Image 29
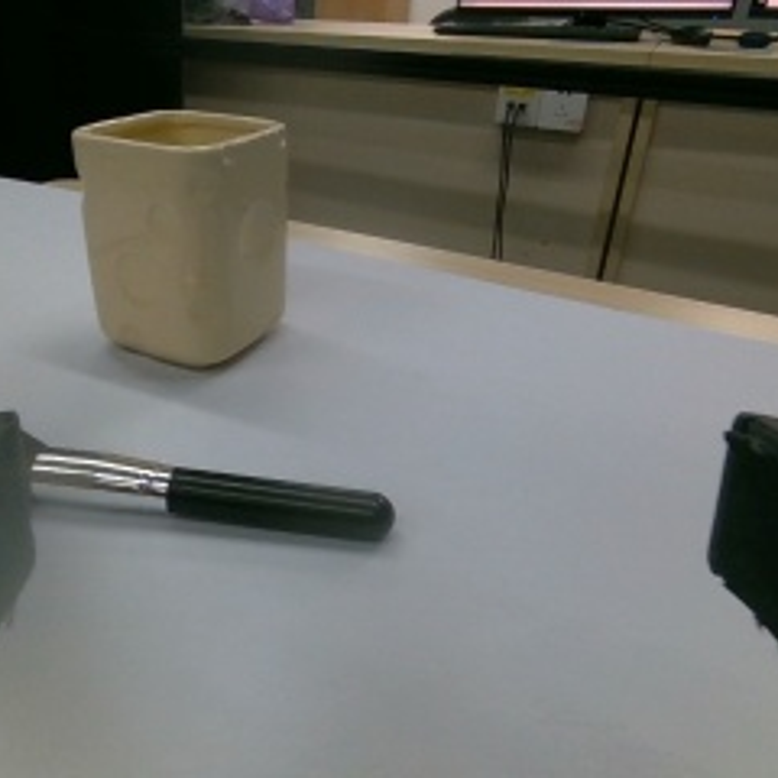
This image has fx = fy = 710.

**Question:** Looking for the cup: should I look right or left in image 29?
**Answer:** Left.

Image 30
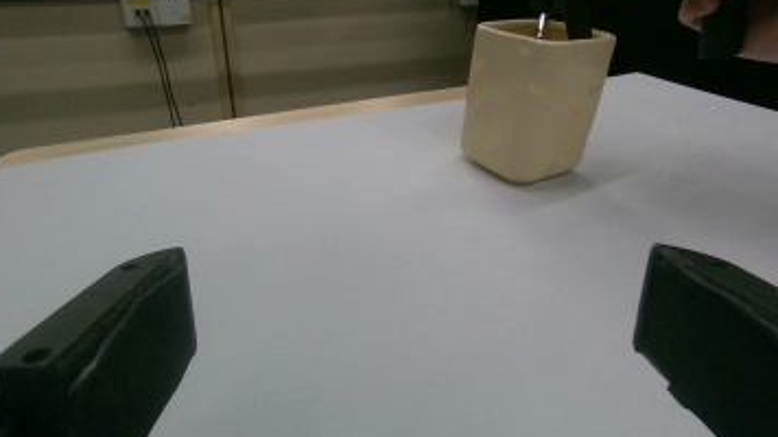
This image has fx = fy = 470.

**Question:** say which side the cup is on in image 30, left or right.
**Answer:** Right.

